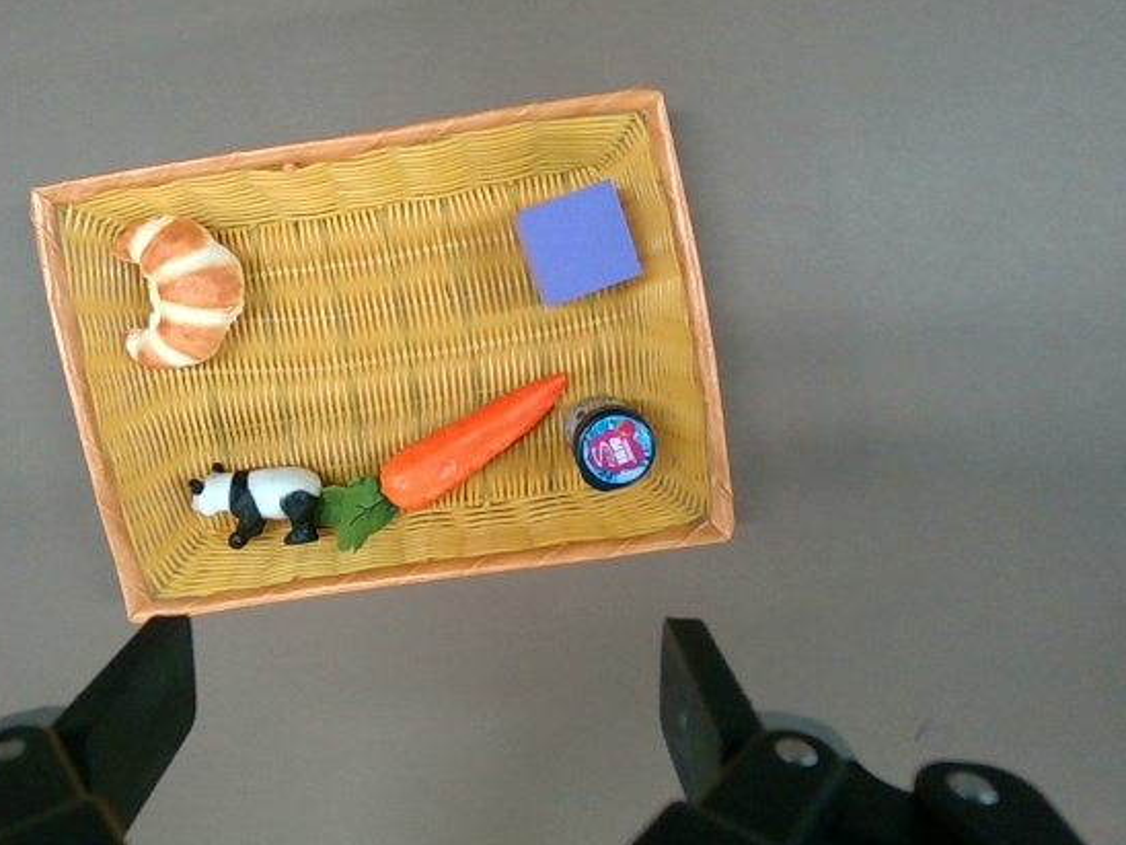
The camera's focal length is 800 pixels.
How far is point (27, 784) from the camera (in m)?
0.097
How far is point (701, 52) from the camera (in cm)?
53.3
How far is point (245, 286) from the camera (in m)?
0.546
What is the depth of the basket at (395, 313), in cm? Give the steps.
Real span ≈ 39.6 cm
Opposite edges: (77, 413), (705, 309)
Span in pixels = √((705 - 77)² + (413 - 309)²) = 637 px
Depth = focal length · real span / span in pixels = 800 · 39.6 / 637 = 49.7 cm
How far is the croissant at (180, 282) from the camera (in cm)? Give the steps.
Real span ≈ 9.5 cm
Opposite edges: (173, 217), (191, 364)
Span in pixels = √((191 - 173)² + (364 - 217)²) = 148 px
Depth = focal length · real span / span in pixels = 800 · 9.5 / 148 = 51.4 cm
